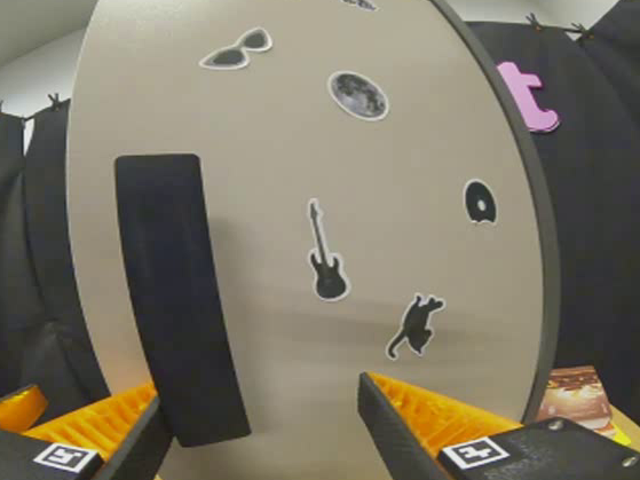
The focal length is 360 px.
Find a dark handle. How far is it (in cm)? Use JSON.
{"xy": [176, 294], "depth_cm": 12.1}
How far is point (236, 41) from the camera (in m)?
0.177
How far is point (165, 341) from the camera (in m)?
0.120
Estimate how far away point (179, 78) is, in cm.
16.1
